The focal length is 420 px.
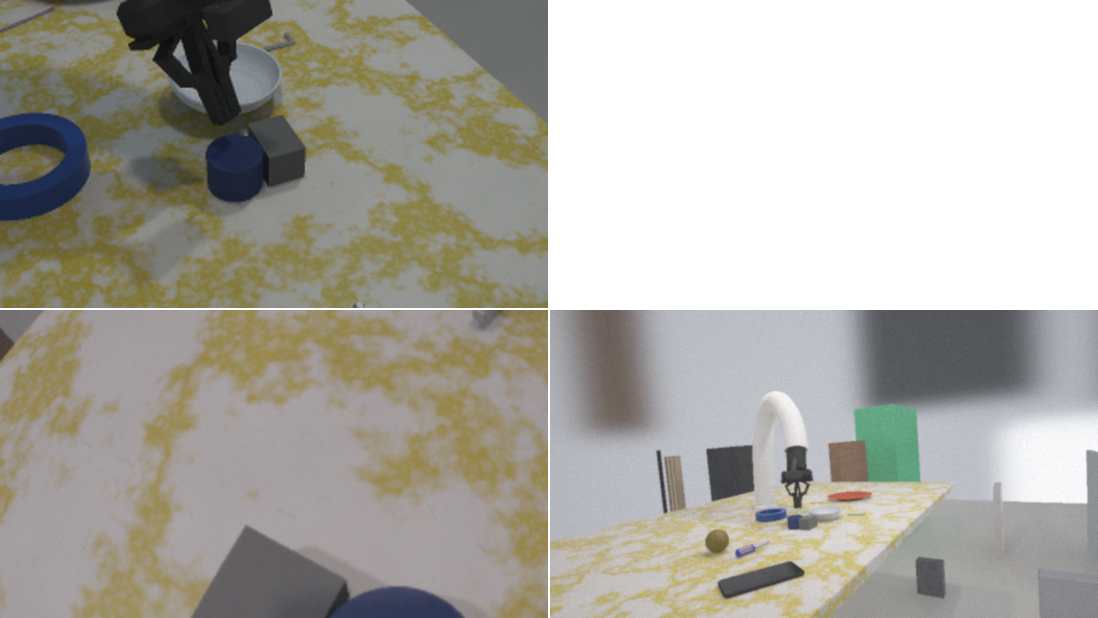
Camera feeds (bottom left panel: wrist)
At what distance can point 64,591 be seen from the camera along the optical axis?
163mm

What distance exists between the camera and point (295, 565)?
0.372 ft

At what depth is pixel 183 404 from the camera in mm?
192

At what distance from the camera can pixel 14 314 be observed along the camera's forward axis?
6.094ft

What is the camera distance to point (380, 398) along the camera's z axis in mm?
172

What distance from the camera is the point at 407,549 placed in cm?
14.1

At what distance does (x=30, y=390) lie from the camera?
8.99 inches
